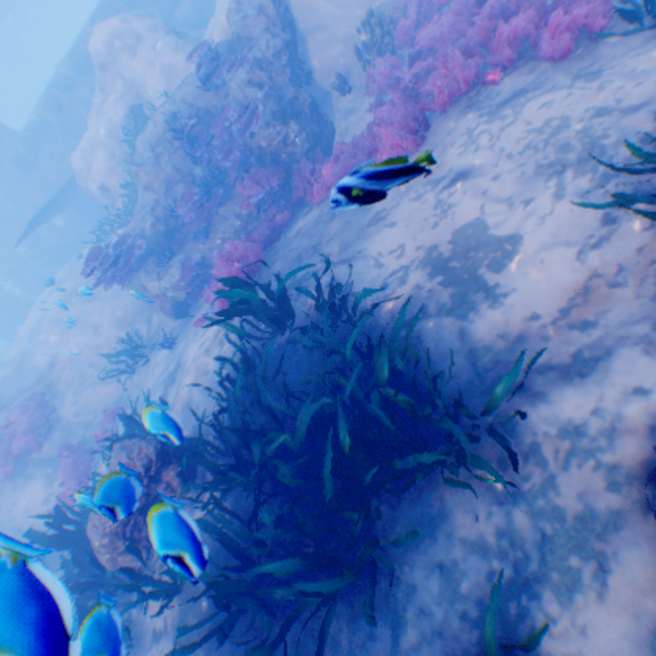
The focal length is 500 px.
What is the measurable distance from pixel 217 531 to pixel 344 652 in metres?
1.97

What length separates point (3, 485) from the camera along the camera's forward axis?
1475cm

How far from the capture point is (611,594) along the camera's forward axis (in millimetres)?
4115

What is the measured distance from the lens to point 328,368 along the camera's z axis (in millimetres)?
6741

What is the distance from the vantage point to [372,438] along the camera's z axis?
5.40 meters

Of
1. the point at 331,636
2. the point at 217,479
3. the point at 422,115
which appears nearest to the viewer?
the point at 331,636

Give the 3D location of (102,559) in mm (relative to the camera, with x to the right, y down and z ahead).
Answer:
(-3341, 3390, 7732)

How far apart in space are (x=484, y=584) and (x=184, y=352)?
8.13m

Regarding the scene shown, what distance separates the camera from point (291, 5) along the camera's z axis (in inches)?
522

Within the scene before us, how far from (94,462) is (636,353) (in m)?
13.2

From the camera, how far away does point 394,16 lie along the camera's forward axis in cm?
1229

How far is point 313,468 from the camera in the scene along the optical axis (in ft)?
20.1

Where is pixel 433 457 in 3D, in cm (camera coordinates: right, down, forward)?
(99, 119, 481)

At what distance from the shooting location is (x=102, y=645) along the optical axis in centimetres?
312

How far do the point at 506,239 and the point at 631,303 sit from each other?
5.89ft

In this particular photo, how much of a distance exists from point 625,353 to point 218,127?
1060cm

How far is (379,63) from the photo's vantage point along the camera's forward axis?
1187 centimetres

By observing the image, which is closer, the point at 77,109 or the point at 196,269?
the point at 196,269

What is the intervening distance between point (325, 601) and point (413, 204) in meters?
5.45

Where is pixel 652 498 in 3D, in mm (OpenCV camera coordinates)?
(2498, 1291, 3994)

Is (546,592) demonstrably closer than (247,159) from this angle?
Yes

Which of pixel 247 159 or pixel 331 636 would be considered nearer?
pixel 331 636

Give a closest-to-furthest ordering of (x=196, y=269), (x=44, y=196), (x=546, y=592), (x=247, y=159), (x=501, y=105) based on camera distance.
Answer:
(x=546, y=592), (x=501, y=105), (x=247, y=159), (x=196, y=269), (x=44, y=196)
